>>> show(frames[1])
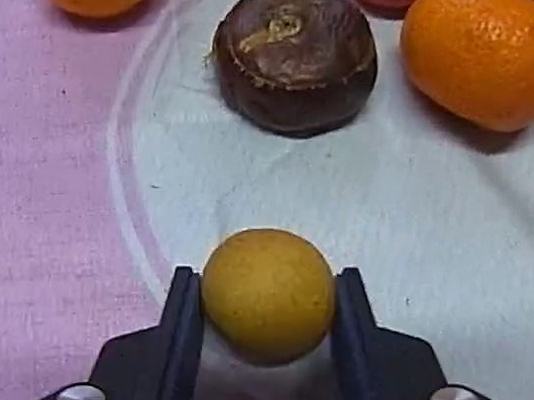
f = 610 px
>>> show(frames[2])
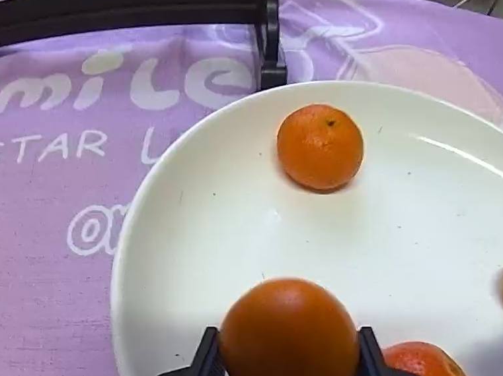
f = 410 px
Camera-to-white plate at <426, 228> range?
~20.5 cm
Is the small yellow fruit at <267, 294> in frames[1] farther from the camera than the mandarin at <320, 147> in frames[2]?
no
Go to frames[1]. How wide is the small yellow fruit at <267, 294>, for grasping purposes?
~2.5 cm
